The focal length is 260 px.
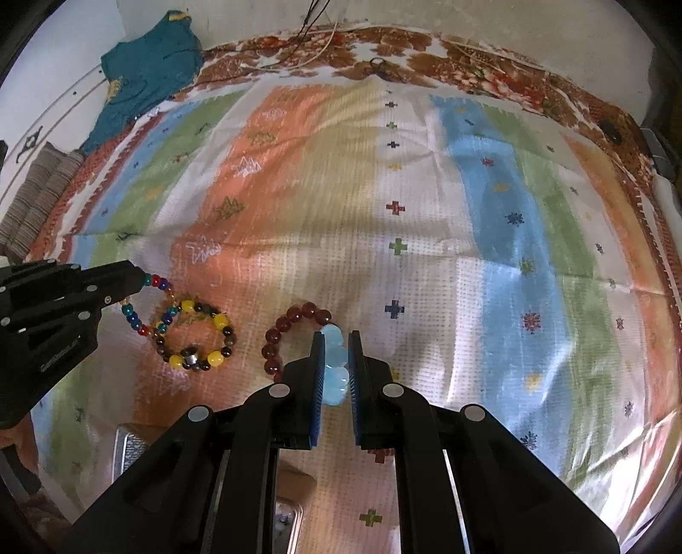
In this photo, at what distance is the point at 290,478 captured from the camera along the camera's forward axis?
6.06 inches

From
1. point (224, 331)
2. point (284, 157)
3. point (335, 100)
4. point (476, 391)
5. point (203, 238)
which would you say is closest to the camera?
point (476, 391)

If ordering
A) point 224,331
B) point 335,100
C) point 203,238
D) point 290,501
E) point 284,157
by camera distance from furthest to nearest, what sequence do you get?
point 335,100, point 284,157, point 203,238, point 224,331, point 290,501

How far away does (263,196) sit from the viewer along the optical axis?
280mm

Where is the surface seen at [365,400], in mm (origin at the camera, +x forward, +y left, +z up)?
(77, -8, -38)

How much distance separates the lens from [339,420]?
17.8cm

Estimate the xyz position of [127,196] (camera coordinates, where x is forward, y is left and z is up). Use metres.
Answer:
(0.306, 0.350, 0.135)

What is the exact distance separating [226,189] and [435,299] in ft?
0.886

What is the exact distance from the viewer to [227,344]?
0.207 meters

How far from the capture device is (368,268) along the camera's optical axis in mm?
233

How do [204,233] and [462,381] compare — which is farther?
[204,233]

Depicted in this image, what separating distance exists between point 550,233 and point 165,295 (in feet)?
1.475

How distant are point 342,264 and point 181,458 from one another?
0.203m

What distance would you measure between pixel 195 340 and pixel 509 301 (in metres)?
0.296

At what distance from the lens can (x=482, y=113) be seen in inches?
14.66

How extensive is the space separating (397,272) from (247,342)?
5.68 inches

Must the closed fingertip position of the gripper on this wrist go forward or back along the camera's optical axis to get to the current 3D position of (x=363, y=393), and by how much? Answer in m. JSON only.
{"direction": "back", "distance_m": 0.050}

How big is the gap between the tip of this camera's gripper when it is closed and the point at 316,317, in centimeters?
8.7

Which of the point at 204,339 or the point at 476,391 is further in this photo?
the point at 204,339

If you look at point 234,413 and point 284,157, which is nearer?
point 234,413

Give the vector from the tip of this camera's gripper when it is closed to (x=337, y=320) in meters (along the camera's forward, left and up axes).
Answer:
(0.087, 0.004, 0.002)

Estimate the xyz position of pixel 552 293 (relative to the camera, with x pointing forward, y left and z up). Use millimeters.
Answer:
(211, -224, -15)

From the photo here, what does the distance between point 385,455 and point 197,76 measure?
3.075ft

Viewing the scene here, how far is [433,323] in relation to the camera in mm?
207

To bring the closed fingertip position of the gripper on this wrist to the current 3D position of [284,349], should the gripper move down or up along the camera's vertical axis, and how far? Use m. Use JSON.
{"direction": "down", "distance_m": 0.022}

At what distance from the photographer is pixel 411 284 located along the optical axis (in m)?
0.222

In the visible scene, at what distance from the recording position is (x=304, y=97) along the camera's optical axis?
388 millimetres
